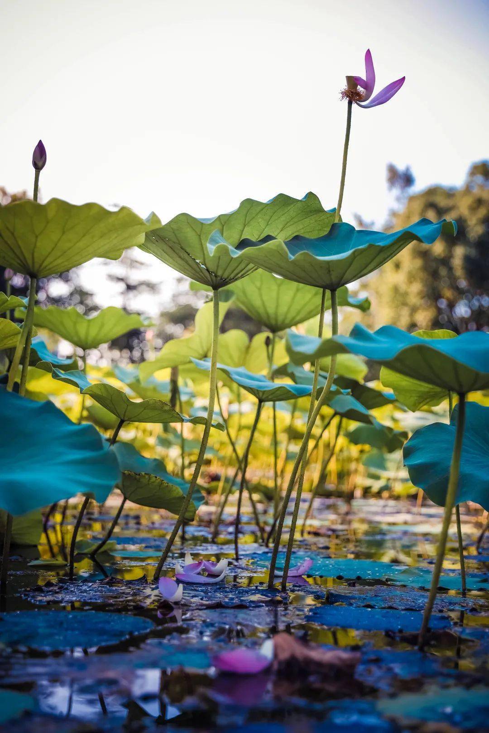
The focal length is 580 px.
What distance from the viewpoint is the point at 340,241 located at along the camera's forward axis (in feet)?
3.79

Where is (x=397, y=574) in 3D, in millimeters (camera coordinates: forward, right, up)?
(1516, 401, -546)

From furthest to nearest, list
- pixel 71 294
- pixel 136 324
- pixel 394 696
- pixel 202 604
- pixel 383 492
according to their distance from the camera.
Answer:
pixel 71 294 → pixel 383 492 → pixel 136 324 → pixel 202 604 → pixel 394 696

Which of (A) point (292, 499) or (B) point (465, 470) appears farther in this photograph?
(A) point (292, 499)

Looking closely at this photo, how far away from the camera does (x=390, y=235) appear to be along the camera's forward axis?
106cm

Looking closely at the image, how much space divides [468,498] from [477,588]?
43cm

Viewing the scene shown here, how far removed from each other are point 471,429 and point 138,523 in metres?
1.89

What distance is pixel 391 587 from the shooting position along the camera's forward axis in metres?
1.32

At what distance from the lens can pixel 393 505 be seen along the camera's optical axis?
440 cm

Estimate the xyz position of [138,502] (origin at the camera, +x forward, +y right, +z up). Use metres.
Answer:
(1.45, -0.27, -0.34)

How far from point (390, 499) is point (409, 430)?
2.74 meters

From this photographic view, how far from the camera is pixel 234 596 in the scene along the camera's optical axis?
1.14 meters

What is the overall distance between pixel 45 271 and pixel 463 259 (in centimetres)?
1438

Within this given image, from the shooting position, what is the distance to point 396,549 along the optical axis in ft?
6.72

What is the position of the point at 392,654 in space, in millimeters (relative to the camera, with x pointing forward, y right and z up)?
(774, 198, -386)

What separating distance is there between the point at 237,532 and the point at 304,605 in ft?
2.66

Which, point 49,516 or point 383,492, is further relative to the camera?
point 383,492

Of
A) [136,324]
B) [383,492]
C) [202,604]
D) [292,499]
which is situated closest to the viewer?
[202,604]

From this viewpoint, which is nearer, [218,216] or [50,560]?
[218,216]

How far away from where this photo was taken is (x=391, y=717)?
0.57 m

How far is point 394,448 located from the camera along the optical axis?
280 cm

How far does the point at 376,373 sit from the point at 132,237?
1600 cm

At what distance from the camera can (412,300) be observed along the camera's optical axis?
48.6 ft
